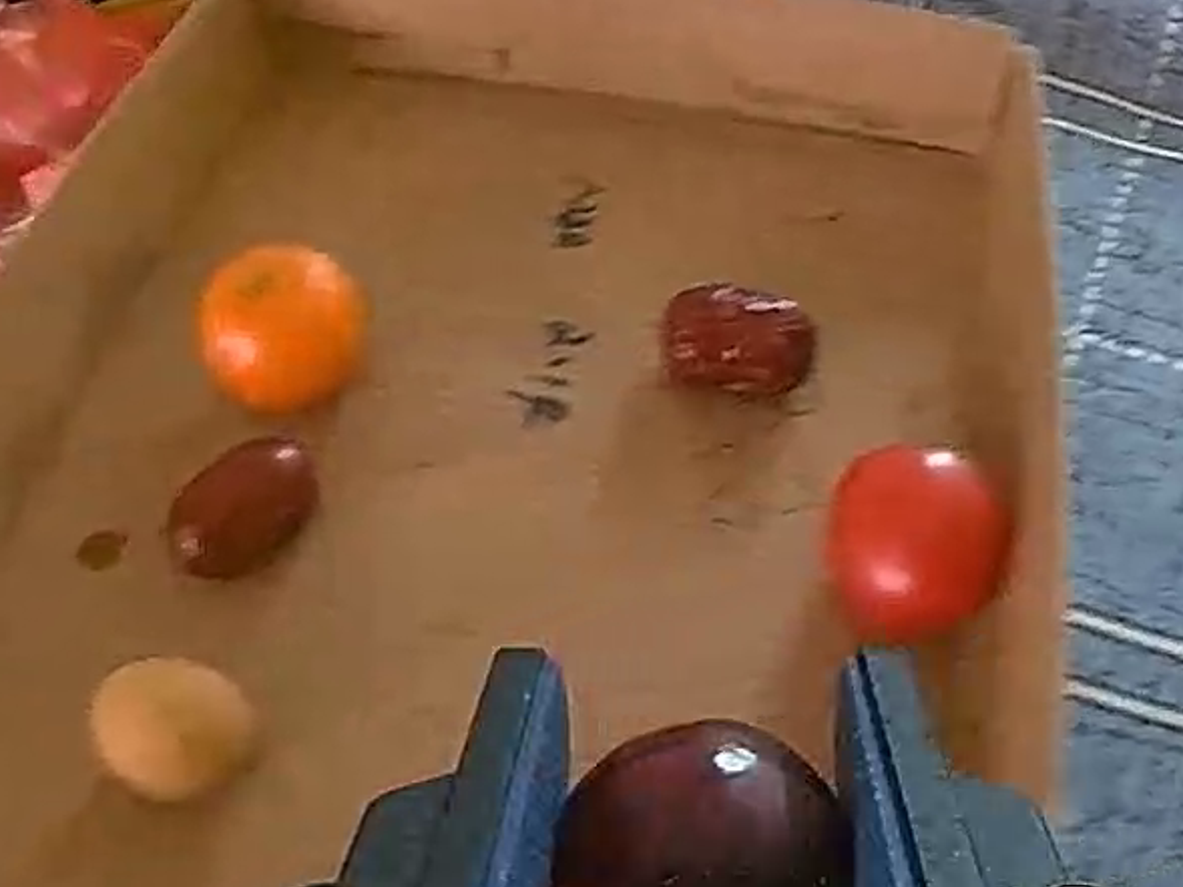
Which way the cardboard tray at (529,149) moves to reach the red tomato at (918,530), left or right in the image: right.
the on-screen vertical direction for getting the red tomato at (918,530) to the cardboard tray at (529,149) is up
